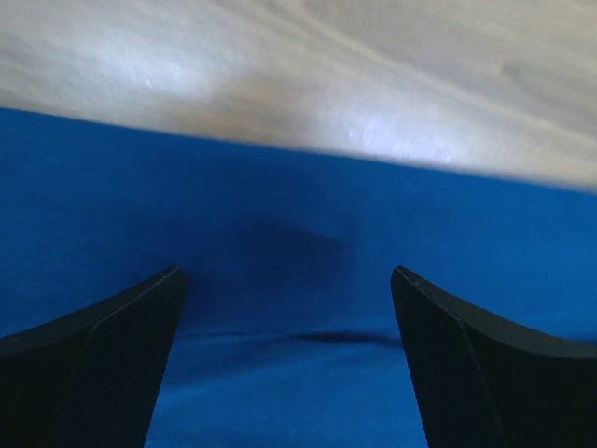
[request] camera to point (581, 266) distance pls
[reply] 20.0 cm
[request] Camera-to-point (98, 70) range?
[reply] 13.3 cm
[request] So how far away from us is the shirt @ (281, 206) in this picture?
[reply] 15.8 cm
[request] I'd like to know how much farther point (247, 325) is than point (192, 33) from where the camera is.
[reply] 3.0 cm
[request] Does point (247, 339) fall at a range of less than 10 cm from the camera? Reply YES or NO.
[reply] NO
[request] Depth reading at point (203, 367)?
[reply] 16.3 cm
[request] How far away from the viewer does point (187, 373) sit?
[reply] 16.1 cm
